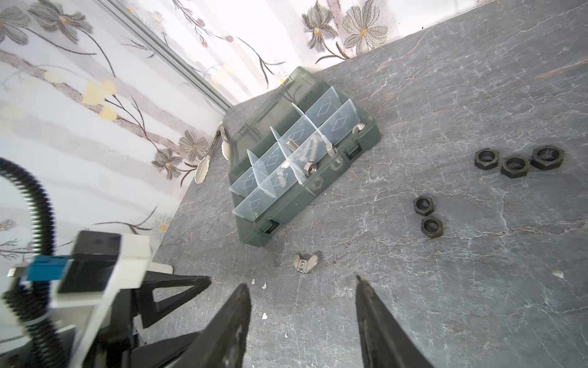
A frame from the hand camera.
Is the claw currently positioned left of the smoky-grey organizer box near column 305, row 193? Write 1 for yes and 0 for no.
1

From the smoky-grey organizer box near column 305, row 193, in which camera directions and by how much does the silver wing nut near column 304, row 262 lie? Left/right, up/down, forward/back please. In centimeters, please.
0.2 cm to the left, 9.4 cm down, 3.6 cm back

